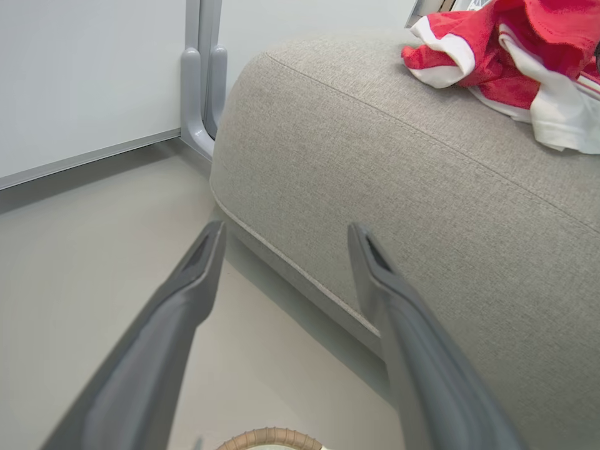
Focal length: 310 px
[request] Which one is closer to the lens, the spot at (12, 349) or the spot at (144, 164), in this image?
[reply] The spot at (12, 349)
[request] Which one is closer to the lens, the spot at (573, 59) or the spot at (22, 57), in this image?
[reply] The spot at (573, 59)
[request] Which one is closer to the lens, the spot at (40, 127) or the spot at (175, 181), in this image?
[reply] The spot at (40, 127)
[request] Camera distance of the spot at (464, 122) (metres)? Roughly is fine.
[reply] 0.28 m
